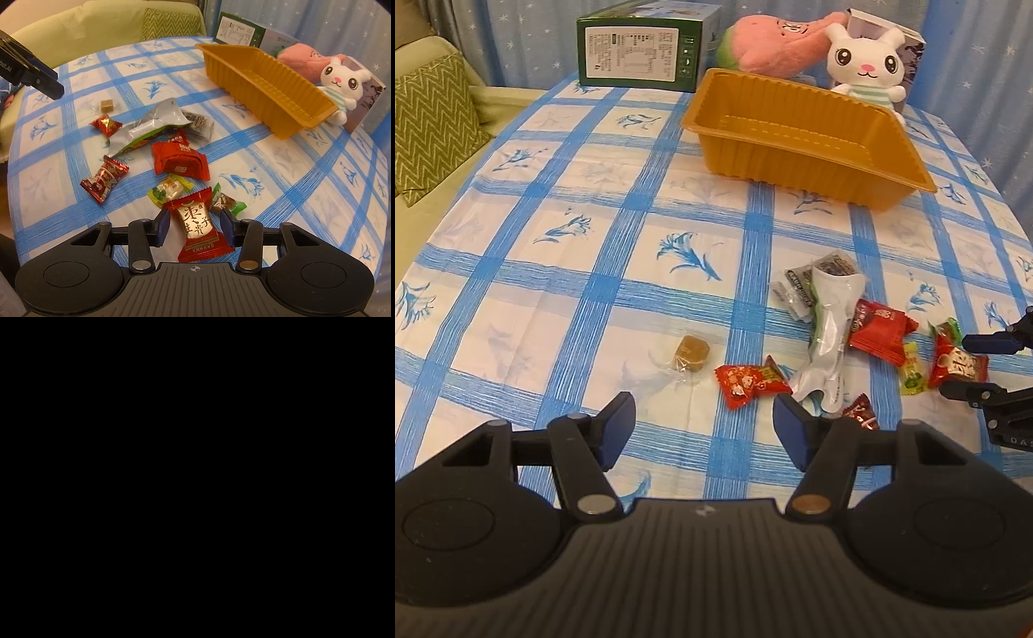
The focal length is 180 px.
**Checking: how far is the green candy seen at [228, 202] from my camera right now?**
approximately 187mm

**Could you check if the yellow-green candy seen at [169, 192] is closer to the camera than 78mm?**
no

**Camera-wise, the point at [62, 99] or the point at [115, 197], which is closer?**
the point at [115, 197]

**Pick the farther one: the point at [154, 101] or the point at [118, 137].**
the point at [154, 101]

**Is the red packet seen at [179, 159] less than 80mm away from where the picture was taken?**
no

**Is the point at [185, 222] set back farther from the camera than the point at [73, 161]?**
no

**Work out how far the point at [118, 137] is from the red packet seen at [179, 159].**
approximately 85mm

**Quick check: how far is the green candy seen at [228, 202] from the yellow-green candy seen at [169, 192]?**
approximately 63mm

